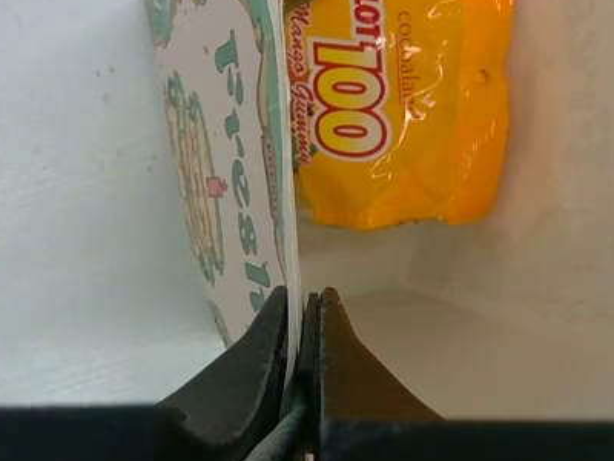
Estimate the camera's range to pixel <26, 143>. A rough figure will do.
13 in

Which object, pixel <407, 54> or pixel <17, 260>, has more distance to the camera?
pixel <17, 260>

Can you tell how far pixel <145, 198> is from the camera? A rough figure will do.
13 in

